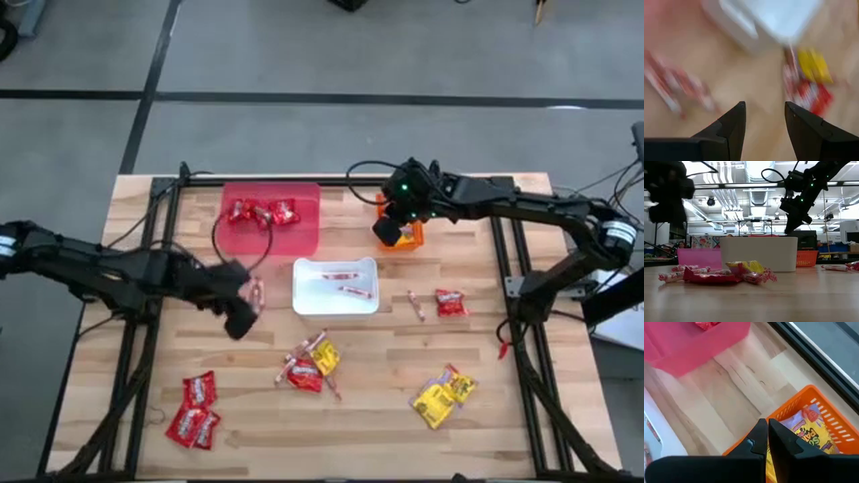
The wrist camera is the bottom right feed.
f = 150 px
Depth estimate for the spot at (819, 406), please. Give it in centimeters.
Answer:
About 20.1 centimeters
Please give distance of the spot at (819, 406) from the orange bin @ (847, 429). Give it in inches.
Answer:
About 1.8 inches
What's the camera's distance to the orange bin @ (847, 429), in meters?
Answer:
About 0.182 meters
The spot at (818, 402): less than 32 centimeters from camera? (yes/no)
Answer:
Yes
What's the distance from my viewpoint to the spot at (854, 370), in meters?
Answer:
About 1.181 meters
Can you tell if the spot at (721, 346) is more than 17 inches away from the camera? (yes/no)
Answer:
No
